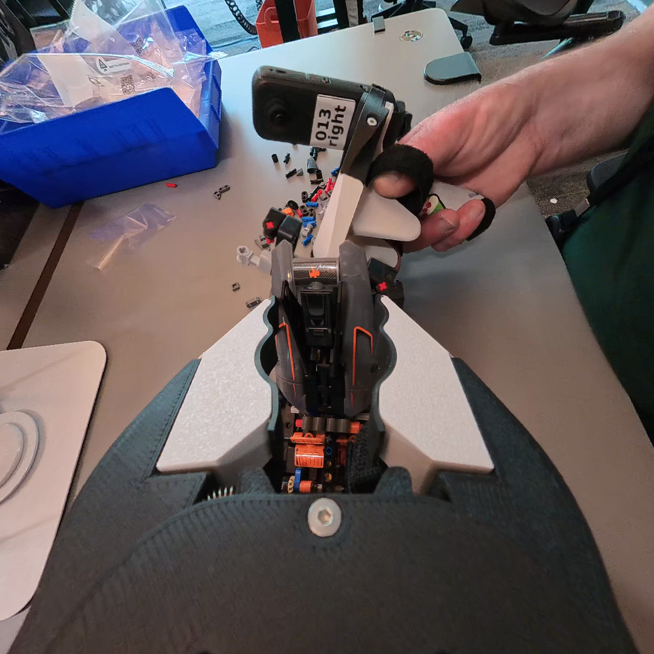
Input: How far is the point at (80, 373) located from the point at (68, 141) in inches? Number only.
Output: 11.0
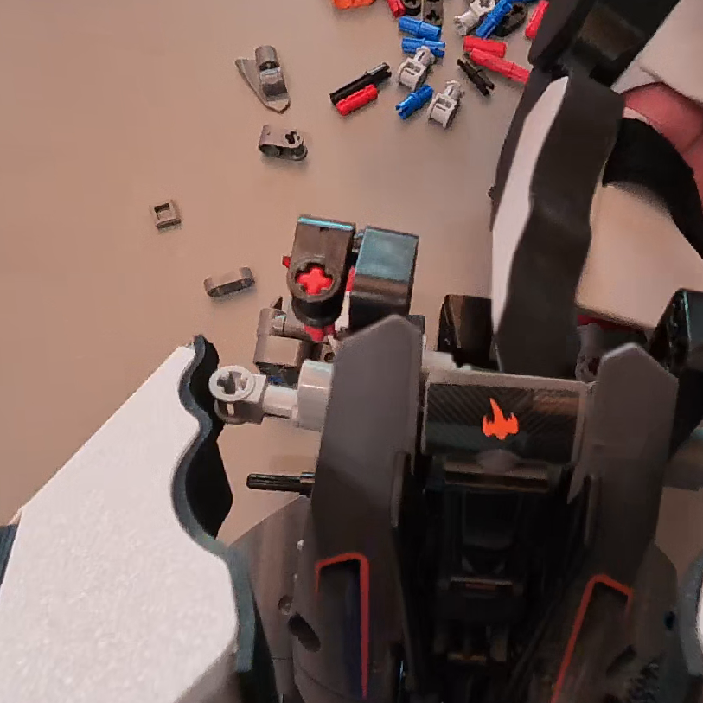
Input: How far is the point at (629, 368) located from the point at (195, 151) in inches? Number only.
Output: 8.0
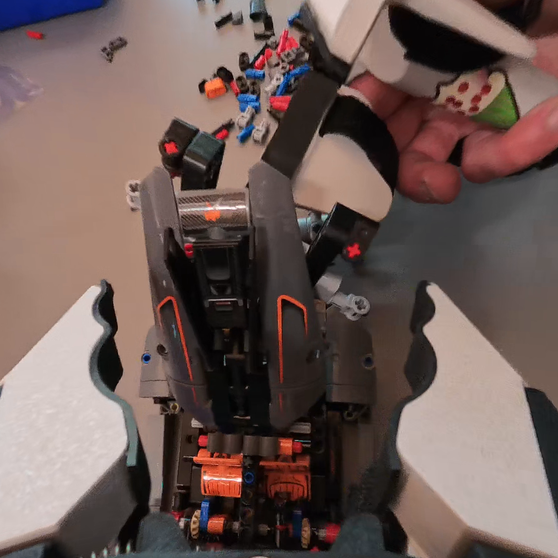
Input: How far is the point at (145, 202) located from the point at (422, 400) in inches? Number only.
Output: 3.7
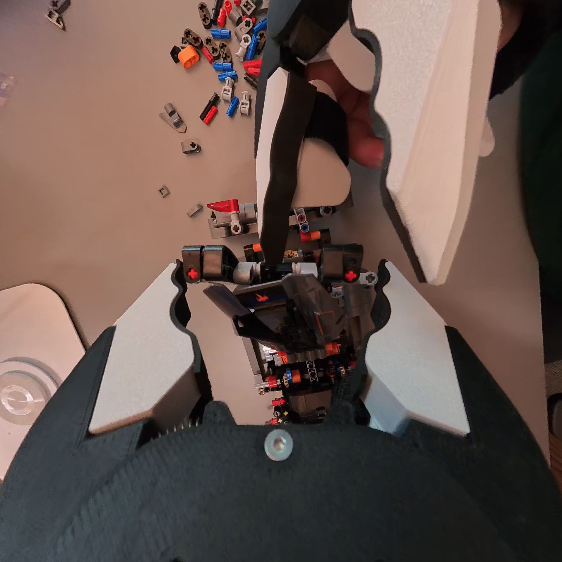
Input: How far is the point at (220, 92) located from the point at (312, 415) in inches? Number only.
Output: 11.4
